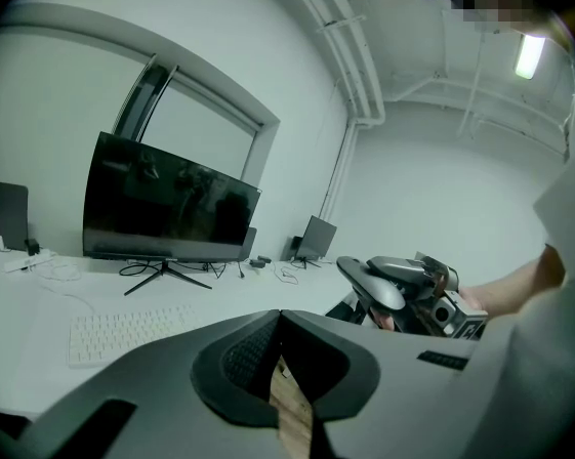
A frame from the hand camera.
> distance from camera to the point at 192,279? Answer in metres. Digits only.
0.56
> Tell me the distance between the camera and the point at 406,254. Answer in metres. Digits only.
1.57
> what depth is the point at 240,172 at
Answer in metres. Digits only.
1.09
